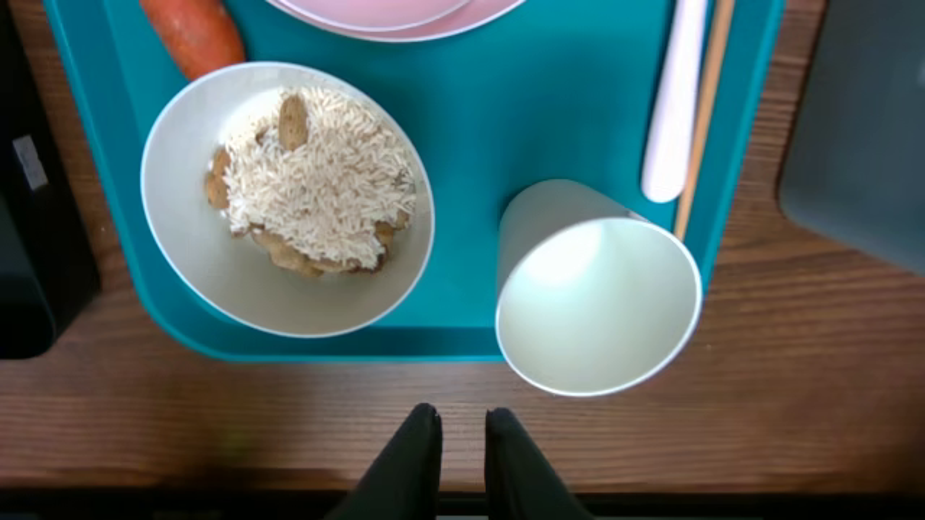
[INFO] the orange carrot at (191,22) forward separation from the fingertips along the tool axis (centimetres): 13.1
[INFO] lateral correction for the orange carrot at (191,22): left
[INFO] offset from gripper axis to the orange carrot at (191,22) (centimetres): left: 10.5, up: 7.6
